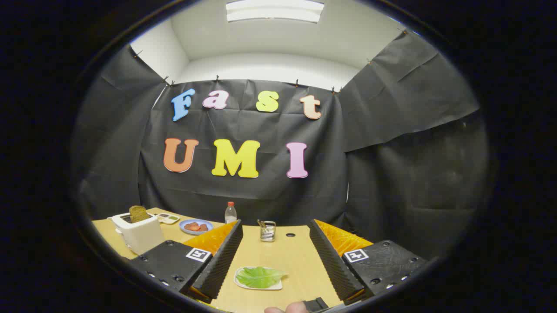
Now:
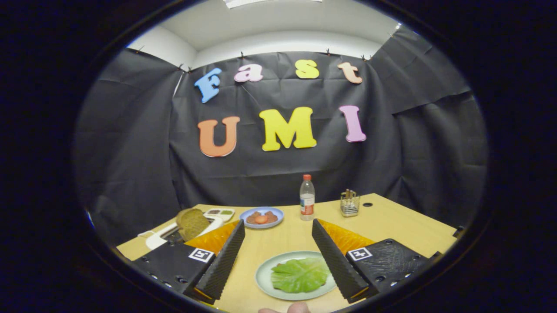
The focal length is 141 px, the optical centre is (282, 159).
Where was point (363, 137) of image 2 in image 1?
[304, 174]
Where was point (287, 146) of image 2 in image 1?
[232, 174]
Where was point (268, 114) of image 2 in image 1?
[221, 143]
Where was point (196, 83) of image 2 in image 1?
[173, 100]
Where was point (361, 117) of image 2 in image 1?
[308, 154]
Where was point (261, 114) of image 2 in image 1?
[215, 142]
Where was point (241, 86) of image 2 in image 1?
[206, 112]
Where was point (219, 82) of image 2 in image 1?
[190, 104]
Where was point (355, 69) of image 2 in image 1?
[317, 103]
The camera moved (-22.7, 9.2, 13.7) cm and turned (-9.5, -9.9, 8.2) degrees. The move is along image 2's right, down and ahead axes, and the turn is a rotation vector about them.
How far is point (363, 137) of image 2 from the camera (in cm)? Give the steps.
Match in image 1: (304, 174)
Lens distortion: too large to triangulate
Depth by eye ≈ 88.9 cm
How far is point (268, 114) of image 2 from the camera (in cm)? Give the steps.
Match in image 1: (221, 143)
Lens distortion: too large to triangulate
Depth by eye ≈ 90.7 cm
